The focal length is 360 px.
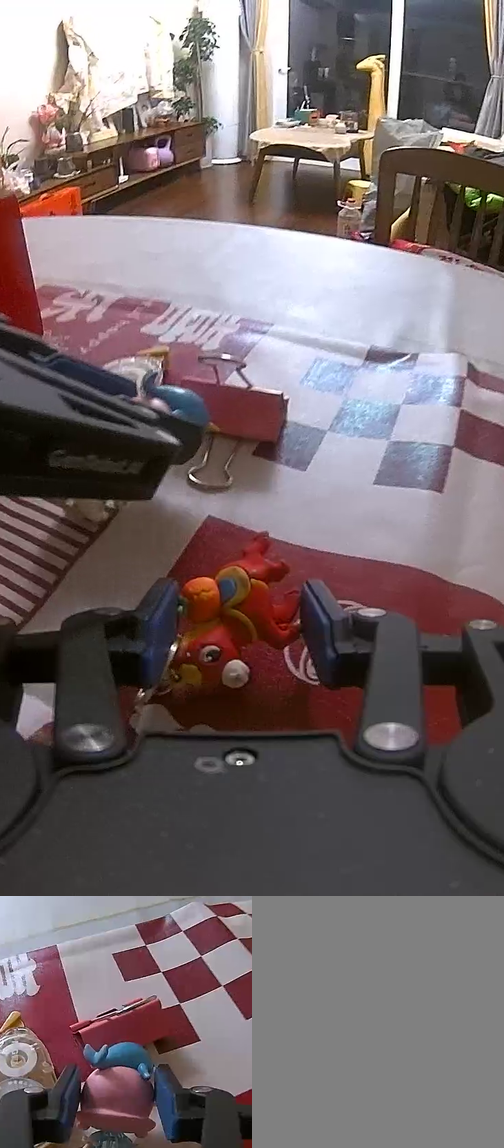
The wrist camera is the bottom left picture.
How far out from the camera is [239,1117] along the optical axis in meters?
0.10

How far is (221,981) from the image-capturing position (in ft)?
0.80

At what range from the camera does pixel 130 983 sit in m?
0.26

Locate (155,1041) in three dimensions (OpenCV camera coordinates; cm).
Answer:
(1.8, 1.3, 22.2)

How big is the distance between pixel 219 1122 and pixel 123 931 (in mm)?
228

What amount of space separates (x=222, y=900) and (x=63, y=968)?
0.17 metres

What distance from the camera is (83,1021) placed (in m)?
0.23

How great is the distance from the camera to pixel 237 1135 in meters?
0.08

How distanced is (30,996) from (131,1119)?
14.1 cm

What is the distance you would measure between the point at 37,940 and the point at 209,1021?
0.16 metres

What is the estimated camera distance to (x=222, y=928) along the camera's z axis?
271 millimetres

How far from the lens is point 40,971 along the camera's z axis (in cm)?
26.6

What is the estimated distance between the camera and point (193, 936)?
27.6 centimetres

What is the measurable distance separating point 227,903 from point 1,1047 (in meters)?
0.23

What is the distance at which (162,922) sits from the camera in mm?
297

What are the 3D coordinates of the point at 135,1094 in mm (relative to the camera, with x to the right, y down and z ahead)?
(4, 30, 145)

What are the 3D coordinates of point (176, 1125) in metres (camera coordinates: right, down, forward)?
(0.015, 0.032, 0.107)

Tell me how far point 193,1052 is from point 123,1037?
0.04 m

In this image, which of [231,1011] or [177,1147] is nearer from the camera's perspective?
[177,1147]
